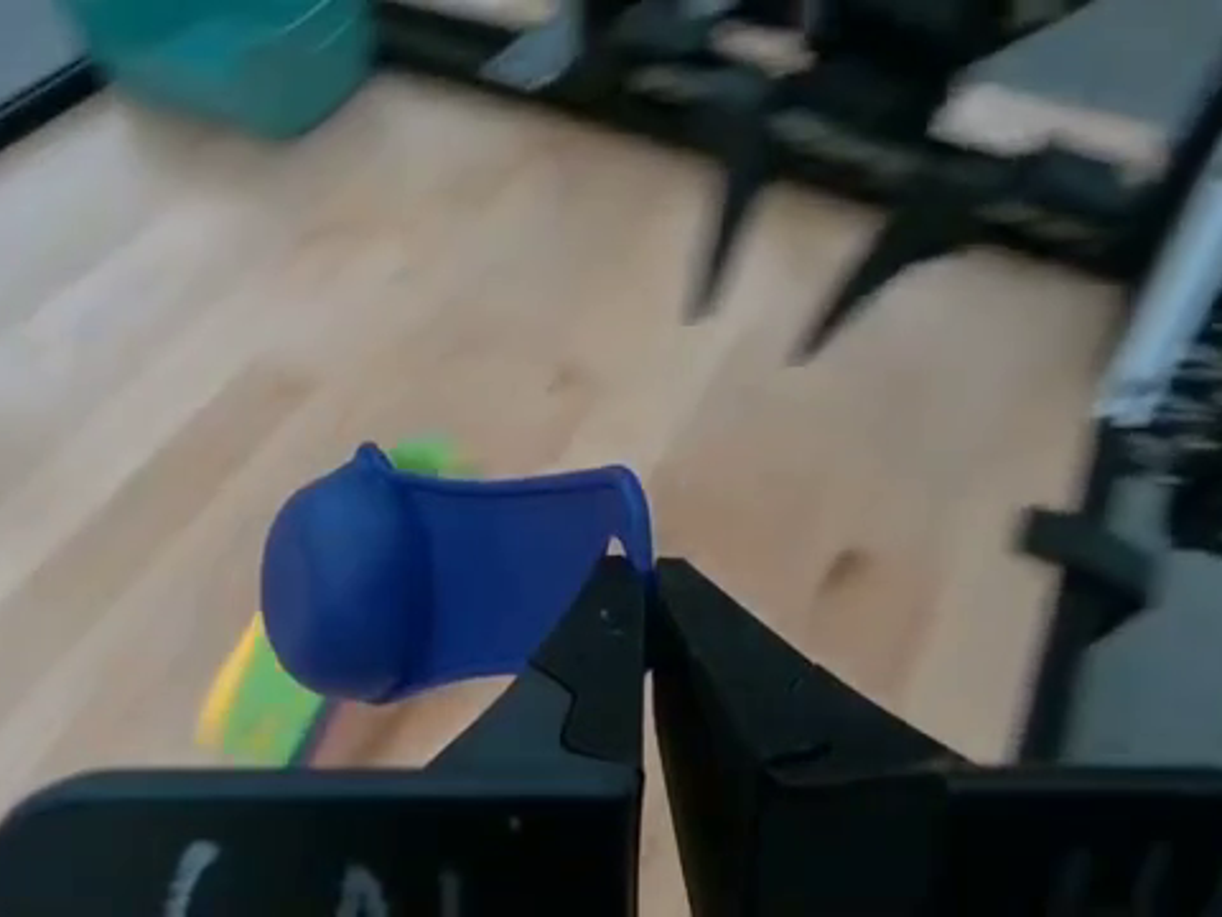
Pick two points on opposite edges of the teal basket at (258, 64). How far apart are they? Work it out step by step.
Physical span ~ 19.5 cm
Opposite edges: (103, 68), (370, 68)
Span in pixels = 370 - 103 = 267 px
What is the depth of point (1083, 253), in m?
0.49
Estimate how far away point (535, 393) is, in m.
0.45
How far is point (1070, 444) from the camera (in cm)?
42.1
